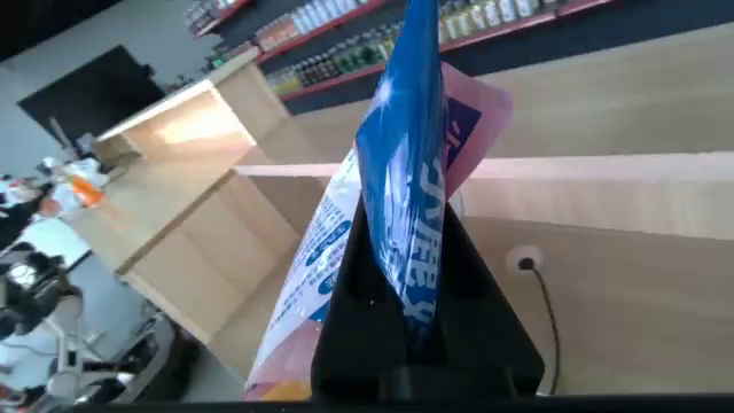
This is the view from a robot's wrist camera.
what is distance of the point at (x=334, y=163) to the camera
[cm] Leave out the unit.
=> 60.1
